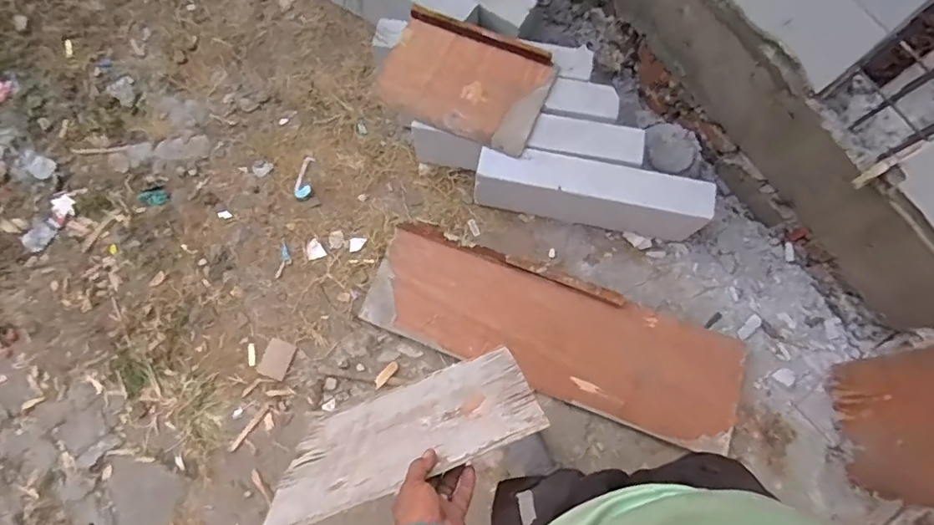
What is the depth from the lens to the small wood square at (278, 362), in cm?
136.1
